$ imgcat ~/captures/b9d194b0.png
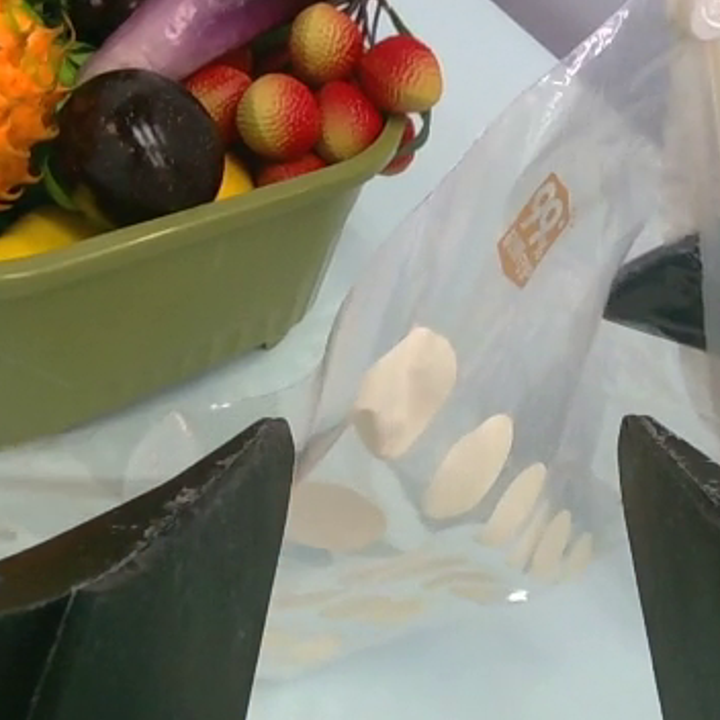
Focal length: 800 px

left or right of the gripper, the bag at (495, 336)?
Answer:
right
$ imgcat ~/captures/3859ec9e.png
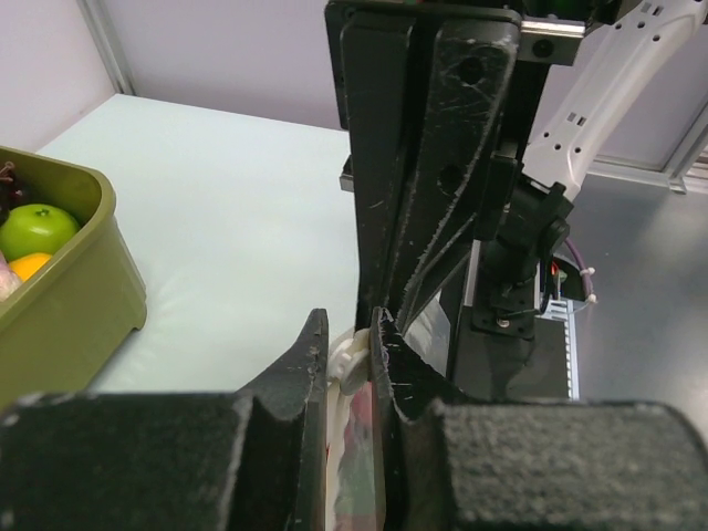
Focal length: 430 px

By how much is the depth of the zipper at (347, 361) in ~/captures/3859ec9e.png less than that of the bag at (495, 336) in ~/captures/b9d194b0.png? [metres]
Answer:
0.071 metres
